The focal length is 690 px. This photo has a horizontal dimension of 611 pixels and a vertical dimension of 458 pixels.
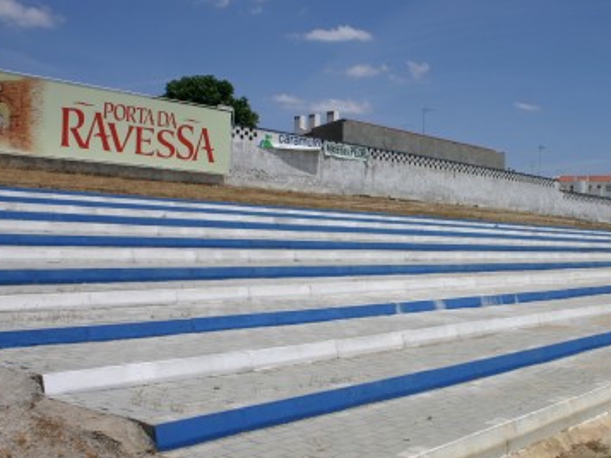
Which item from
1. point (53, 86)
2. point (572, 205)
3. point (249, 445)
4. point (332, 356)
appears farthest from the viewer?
point (572, 205)

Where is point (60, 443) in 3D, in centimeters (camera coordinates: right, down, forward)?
(-126, 112, 372)

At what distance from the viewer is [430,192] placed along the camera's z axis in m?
26.7

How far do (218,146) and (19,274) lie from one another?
12.7 metres

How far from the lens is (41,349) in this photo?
5.36 meters

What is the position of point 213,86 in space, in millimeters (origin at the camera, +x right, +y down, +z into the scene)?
(-5746, -9014, 44865)

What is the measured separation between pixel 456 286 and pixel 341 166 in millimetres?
13221

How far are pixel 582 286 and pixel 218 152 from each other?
10.8 m

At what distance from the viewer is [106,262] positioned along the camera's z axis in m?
8.70

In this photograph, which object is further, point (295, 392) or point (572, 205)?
point (572, 205)

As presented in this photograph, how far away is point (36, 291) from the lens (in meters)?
6.74

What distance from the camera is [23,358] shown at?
501cm

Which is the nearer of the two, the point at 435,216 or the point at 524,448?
the point at 524,448

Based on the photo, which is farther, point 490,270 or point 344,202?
point 344,202

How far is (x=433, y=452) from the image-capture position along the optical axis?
396cm

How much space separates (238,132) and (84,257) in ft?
41.2

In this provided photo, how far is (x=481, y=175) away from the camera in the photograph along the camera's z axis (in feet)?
95.1

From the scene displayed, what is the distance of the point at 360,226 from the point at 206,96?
31.8 m

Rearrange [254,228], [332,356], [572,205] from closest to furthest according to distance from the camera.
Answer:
1. [332,356]
2. [254,228]
3. [572,205]

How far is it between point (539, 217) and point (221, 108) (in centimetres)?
1540

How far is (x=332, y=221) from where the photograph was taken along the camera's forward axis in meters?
14.9

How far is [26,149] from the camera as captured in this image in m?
16.5

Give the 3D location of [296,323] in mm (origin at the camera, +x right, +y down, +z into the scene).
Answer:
(-84, 1011, 7379)
